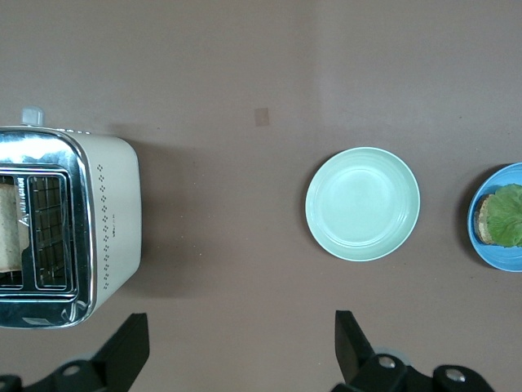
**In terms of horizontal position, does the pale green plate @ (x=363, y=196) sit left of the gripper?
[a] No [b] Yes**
a

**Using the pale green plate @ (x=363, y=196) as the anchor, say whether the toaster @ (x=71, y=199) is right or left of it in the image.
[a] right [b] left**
b

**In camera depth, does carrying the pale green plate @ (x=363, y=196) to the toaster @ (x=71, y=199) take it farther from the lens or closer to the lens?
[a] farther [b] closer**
b

